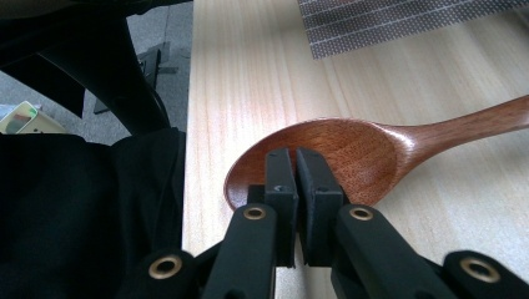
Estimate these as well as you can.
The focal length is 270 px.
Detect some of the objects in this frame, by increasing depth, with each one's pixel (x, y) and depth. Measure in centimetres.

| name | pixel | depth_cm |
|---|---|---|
| gray woven placemat | [332, 26] | 15.8 |
| beige plastic bin | [39, 122] | 109.9 |

